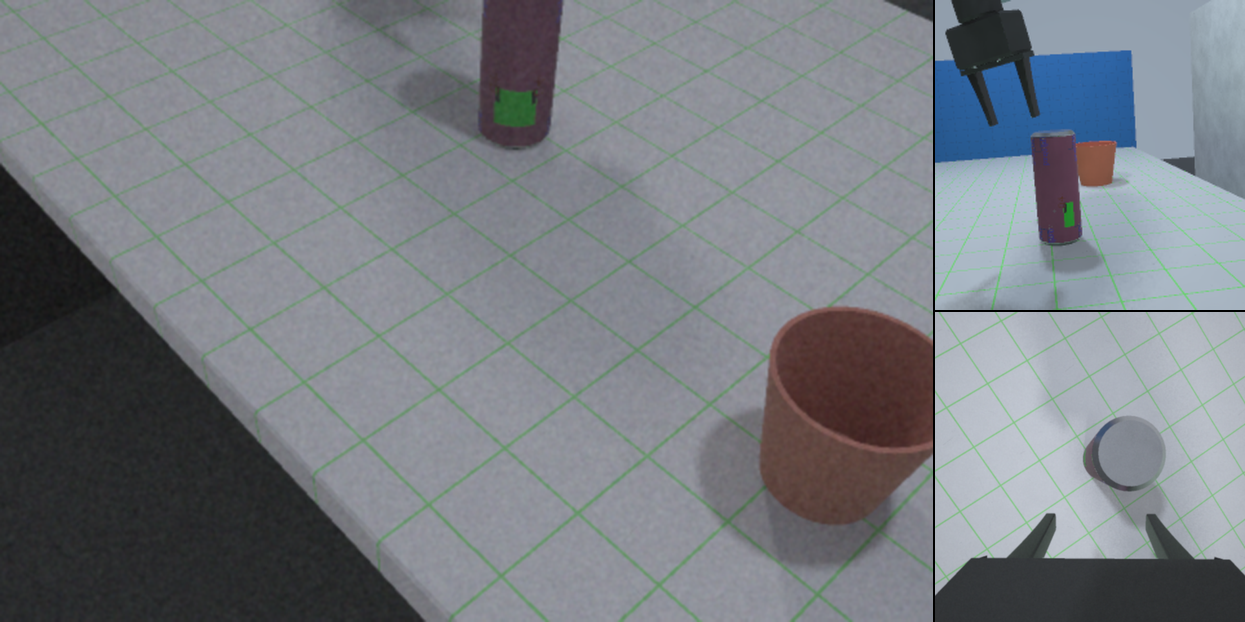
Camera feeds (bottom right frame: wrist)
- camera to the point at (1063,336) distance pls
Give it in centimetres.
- 28.7 centimetres
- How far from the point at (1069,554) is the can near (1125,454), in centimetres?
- 18.2 centimetres
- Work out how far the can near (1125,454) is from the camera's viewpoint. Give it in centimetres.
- 15.7 centimetres
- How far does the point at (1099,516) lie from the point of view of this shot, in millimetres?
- 291 millimetres
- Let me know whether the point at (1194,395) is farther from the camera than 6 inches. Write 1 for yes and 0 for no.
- 1
